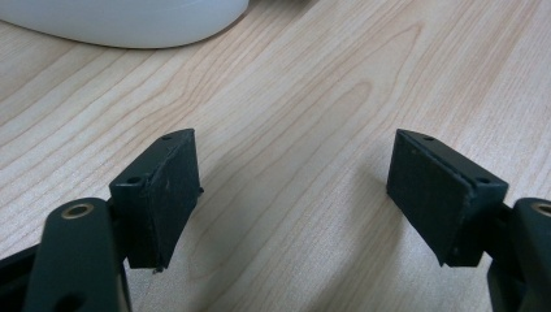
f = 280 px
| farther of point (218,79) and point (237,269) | Point (218,79). |
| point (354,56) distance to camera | 0.133 metres. |
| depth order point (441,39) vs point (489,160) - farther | Point (441,39). |
